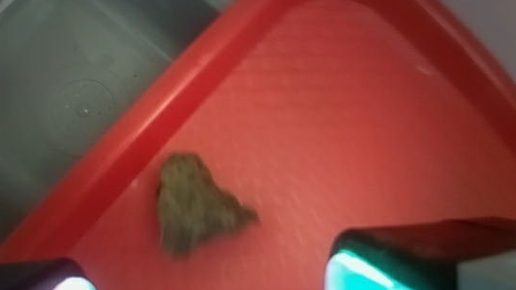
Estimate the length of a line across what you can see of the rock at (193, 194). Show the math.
Actual span ≈ 3.3 cm
Edges: (174, 152), (213, 237)
Span in pixels = √((213 − 174)² + (237 − 152)²) = 94 px
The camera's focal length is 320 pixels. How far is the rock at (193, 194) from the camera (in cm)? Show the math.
Distance = focal length × actual span / span in pixels = 320 × 3.3 / 94 = 11.2 cm
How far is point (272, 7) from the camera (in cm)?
14.0
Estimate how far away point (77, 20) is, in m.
0.162
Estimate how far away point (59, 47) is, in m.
0.160
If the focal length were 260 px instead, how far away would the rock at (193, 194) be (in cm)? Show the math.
Distance = focal length × actual span / span in pixels = 260 × 3.3 / 94 = 9.1 cm
